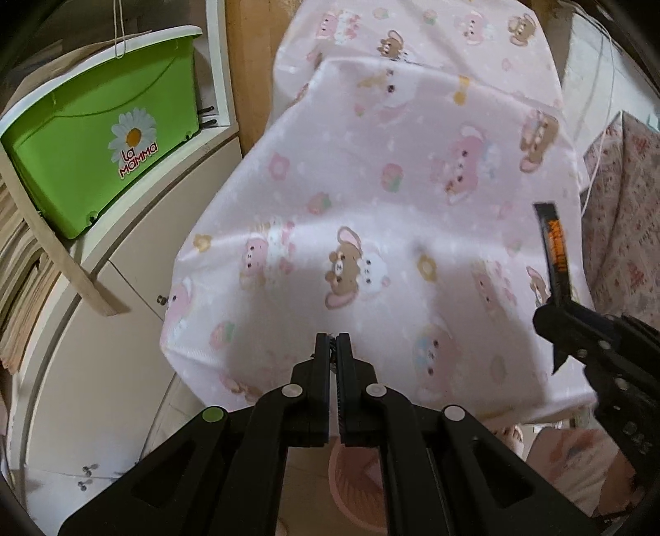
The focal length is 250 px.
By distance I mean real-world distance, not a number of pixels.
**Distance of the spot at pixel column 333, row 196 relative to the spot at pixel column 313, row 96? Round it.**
11 cm

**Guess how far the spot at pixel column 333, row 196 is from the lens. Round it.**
26 cm

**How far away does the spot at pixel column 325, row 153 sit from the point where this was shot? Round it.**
22 cm

